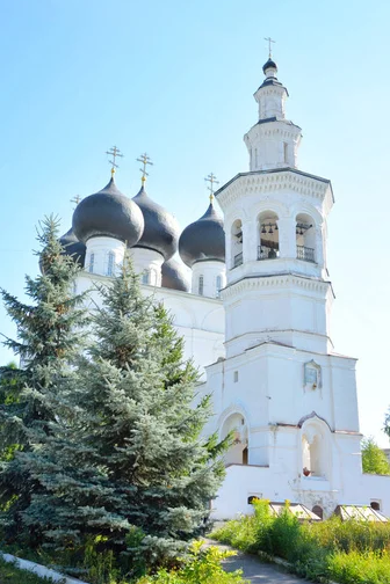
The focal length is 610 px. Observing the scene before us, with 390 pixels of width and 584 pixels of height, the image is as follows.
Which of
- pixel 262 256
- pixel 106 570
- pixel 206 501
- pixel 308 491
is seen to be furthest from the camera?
pixel 262 256

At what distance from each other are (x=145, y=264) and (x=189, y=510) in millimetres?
21027

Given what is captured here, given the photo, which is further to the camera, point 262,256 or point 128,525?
point 262,256

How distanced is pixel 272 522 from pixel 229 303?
36.1 ft

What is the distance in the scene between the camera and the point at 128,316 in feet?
30.0

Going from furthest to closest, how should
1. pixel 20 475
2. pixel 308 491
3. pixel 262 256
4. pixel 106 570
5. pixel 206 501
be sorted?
pixel 262 256
pixel 308 491
pixel 20 475
pixel 206 501
pixel 106 570

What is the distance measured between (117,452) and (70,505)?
884 millimetres

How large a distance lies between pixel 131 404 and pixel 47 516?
2.02m

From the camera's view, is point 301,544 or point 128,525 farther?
point 301,544

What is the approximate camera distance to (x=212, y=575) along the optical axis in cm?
673

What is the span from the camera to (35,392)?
10.8 metres

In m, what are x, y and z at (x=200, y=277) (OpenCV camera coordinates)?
(0.25, -0.71, 29.42)

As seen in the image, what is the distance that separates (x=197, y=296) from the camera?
92.1 ft

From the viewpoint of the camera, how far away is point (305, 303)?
19002 millimetres

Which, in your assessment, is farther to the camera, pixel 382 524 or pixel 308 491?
pixel 308 491

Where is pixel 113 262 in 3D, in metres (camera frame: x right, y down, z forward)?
(-3.45, -1.25, 25.49)

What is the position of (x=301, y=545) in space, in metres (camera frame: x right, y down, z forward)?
(1.48, 3.52, 8.52)

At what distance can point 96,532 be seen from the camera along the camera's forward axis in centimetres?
762

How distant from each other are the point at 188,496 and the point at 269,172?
541 inches

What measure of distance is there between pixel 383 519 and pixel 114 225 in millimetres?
15998

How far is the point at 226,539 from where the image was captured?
1081 cm

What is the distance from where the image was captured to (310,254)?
19.9m

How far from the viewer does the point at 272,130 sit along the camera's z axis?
68.5 feet
